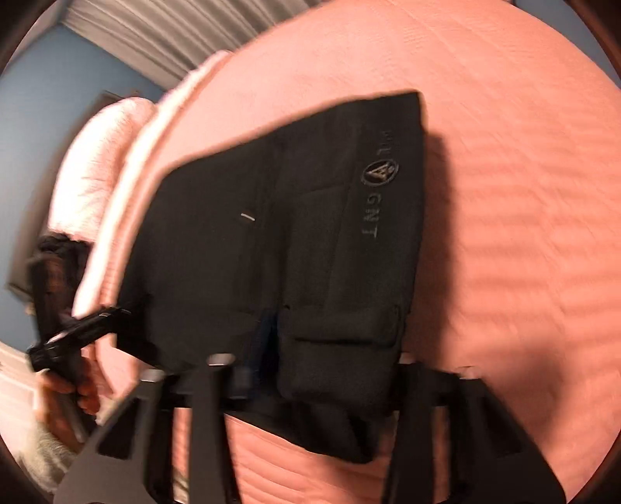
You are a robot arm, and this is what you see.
Need the closer of the point at 208,432 and the point at 120,137 to the camera. the point at 208,432
Need the closer of the point at 224,72 and the point at 154,118 to the camera. the point at 224,72
Tell me the distance from the camera to the point at 107,237. [mm] Roughly is fine. Say it as you would aloud. six hundred twenty-six millimetres
How far off is the point at 157,135 from whoever took this picture? [mm] Roughly is fine. Say it as you would aloud. six hundred ninety-seven millimetres
From the camera, how far is the point at 136,203? [mm] Roughly is fine. Say it as you would aloud. six hundred eight millimetres
